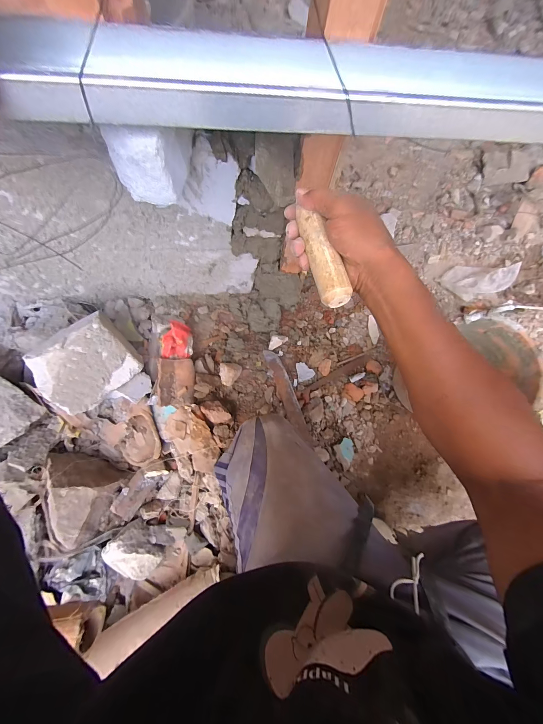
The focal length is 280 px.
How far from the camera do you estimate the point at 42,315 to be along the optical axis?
2.287 feet

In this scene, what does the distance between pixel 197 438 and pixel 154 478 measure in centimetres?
14.6

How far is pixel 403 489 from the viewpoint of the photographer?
669 millimetres

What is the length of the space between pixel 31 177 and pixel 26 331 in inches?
15.37

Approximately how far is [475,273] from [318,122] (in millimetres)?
778

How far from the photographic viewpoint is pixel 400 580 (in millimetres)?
384

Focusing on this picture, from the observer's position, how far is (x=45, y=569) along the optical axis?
0.609 meters

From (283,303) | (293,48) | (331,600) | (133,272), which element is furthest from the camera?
(283,303)

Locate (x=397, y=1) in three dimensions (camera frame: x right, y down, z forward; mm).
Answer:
(513, -1468, 1120)

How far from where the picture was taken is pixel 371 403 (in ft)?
2.339

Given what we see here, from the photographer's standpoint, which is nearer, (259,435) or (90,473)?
(259,435)

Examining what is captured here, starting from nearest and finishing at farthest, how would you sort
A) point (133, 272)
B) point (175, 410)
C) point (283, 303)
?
point (133, 272) < point (175, 410) < point (283, 303)

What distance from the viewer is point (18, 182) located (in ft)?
1.282

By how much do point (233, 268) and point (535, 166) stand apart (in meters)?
1.026

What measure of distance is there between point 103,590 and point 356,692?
62.4 cm

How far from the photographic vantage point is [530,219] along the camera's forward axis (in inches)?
33.68

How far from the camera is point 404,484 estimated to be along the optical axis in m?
0.671

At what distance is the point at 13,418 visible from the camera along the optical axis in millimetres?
587

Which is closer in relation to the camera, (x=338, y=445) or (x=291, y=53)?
(x=291, y=53)

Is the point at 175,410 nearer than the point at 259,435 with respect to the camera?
No

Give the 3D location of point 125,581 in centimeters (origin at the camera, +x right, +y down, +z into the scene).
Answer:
(-32.8, 49.2, 61.8)

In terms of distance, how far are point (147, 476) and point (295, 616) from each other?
475 mm

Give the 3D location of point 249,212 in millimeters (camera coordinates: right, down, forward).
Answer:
(-38, -256, 470)
